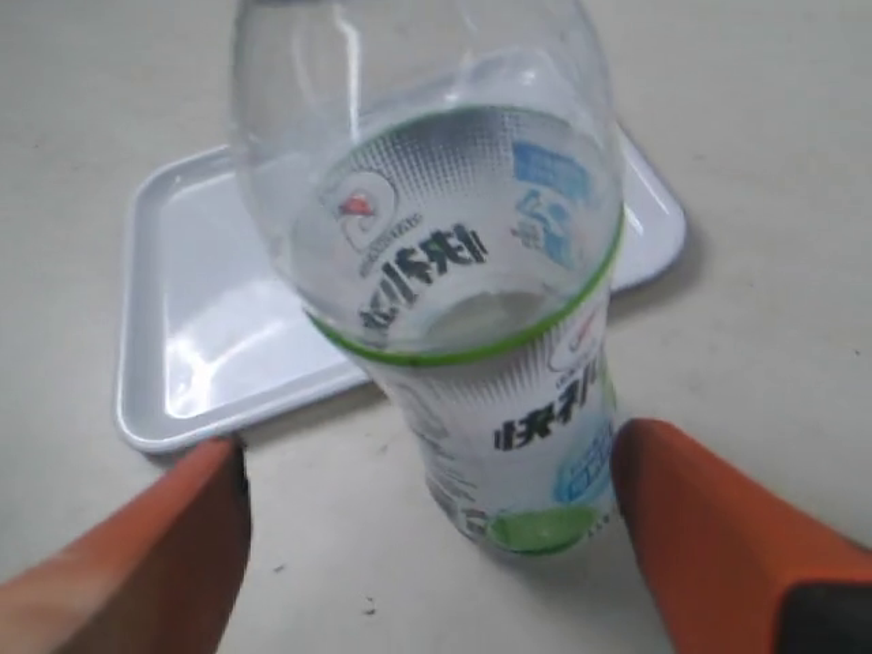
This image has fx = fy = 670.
you're the gripper. is the tray at (191, 342) less than 0.1 m from your fingertips? Answer yes or no.

no

